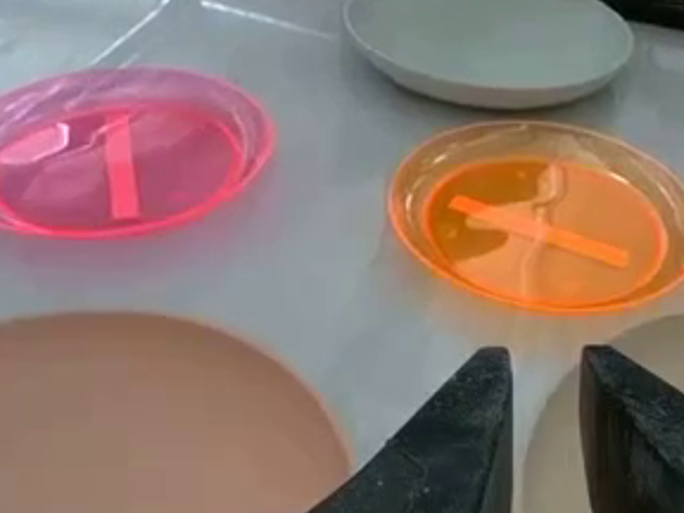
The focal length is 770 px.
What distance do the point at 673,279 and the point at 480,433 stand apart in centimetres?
29.6

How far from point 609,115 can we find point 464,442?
44.2cm

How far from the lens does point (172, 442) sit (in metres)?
0.280

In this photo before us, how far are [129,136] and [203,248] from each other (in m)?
0.105

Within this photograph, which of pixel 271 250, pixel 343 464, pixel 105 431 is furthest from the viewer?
pixel 271 250

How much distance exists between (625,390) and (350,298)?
10.32 inches

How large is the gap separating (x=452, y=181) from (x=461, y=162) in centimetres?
1.7

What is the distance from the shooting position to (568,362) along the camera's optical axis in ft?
1.022

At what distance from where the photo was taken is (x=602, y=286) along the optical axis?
343 mm

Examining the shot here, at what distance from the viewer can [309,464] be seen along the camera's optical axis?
261 mm

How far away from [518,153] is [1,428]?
0.282 meters

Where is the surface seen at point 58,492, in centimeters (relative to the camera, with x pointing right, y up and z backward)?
(-9.0, -7.7, -26.7)

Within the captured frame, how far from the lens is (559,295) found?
340 millimetres

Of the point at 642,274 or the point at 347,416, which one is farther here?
the point at 642,274

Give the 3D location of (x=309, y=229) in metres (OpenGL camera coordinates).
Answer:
(-0.014, 0.013, -0.383)

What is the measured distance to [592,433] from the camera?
9.2 cm

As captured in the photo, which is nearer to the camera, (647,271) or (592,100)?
(647,271)

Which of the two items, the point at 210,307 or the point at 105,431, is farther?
the point at 210,307

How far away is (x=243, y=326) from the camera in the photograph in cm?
33.3

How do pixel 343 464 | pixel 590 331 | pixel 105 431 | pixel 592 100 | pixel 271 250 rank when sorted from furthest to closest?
pixel 592 100
pixel 271 250
pixel 590 331
pixel 105 431
pixel 343 464

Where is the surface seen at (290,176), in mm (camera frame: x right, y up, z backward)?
(-25, 42, -418)

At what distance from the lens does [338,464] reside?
9.92 inches

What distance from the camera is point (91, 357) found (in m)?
0.302
